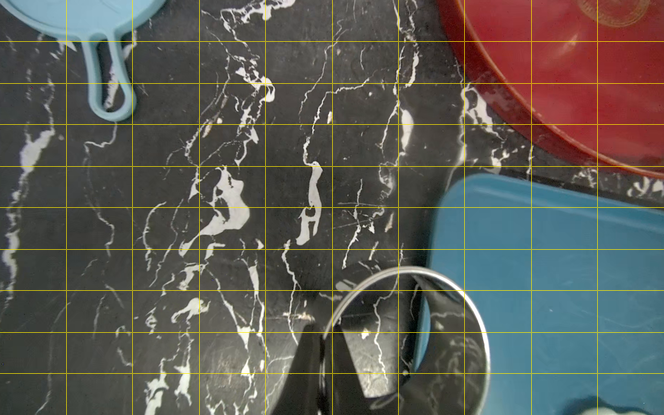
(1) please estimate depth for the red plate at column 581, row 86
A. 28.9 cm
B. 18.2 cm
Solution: B
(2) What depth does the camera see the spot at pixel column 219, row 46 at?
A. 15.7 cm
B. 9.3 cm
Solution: A
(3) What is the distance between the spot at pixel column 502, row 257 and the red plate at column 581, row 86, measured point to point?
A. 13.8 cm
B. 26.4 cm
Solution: A
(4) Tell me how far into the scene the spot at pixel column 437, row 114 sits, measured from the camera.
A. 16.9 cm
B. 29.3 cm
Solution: A
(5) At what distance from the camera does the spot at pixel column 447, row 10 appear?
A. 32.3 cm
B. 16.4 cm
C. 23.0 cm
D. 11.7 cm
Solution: B
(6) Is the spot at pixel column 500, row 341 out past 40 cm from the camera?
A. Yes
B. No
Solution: B
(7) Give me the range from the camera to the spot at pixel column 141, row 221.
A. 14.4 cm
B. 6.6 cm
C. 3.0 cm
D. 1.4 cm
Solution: A
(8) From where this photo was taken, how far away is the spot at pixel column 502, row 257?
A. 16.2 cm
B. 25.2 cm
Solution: A
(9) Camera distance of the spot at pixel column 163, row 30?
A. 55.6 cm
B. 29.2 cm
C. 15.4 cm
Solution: C
